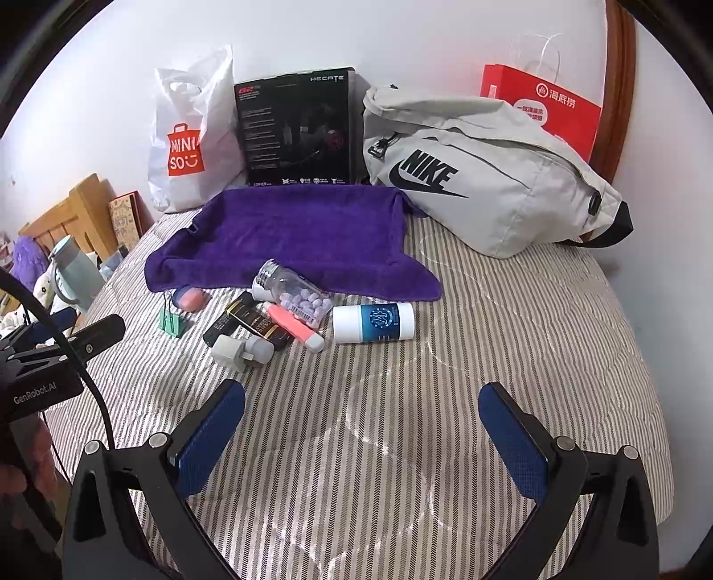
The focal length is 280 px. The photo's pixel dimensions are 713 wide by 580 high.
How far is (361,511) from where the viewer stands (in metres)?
0.164

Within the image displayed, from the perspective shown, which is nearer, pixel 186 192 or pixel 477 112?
pixel 477 112

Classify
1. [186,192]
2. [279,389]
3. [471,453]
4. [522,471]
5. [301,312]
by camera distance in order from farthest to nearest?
[186,192], [301,312], [279,389], [471,453], [522,471]

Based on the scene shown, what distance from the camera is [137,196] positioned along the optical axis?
0.602 metres

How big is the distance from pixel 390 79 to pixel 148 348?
1.917 ft

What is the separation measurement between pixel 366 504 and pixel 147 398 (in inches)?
9.62

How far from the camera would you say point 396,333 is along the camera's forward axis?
25.1cm

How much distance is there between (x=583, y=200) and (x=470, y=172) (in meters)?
0.161

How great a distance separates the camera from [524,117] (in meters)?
0.262

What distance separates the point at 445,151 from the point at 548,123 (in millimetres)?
231

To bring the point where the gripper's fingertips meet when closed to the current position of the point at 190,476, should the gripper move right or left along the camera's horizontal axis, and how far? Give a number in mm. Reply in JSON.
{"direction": "left", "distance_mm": 53}

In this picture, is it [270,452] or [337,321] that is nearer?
[270,452]

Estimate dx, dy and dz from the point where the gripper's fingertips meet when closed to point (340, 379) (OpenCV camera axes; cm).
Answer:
(-2.1, 3.2, 11.4)

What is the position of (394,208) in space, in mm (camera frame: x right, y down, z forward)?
(47, -140, 385)

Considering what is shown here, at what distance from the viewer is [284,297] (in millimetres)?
267

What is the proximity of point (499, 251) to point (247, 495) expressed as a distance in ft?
1.327

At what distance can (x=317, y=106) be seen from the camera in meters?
0.376

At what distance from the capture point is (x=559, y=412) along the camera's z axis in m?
0.206

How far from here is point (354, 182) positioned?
0.499 metres

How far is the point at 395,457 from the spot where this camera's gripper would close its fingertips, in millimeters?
111

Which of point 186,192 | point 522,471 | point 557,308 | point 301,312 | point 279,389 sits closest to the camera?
point 522,471

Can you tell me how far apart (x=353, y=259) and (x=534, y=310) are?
240 mm

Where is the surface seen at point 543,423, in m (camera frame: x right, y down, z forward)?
(0.172, 0.114, 0.201)

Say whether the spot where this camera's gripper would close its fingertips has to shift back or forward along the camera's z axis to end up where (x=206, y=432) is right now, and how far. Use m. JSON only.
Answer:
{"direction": "back", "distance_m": 0.057}

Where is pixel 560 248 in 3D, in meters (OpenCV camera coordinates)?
(0.350, -0.097, 0.386)

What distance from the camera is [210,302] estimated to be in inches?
12.10

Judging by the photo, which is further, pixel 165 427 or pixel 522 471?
pixel 165 427
